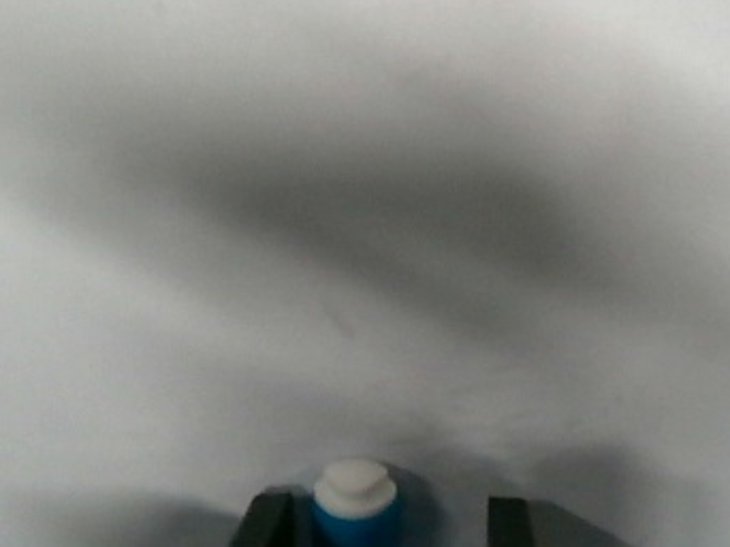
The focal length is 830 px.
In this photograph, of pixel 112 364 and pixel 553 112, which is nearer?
pixel 553 112

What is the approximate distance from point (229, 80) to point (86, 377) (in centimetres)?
6.3

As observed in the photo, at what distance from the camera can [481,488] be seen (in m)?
0.161

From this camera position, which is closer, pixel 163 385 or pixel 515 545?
pixel 515 545

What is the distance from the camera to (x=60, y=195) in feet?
0.510

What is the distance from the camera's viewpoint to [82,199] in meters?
0.155

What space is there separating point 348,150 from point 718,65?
0.066m

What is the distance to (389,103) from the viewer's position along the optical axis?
14.5cm

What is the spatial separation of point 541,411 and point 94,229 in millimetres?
89

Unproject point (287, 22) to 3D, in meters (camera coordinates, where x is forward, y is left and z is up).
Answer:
(0.144, 0.013, 0.043)

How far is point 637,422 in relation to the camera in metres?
0.154

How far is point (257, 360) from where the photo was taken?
0.522ft

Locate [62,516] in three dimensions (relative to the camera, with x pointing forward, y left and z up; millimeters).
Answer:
(171, 59, -48)

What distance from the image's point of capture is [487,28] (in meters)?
0.140

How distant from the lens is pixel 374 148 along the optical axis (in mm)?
147

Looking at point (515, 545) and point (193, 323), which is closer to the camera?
point (515, 545)

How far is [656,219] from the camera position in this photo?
0.474ft

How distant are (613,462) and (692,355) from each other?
1.01 inches

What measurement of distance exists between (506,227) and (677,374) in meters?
0.043

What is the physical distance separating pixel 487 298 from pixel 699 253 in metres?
0.039

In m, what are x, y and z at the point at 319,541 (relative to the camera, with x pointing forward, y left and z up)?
(0.157, 0.008, -0.050)
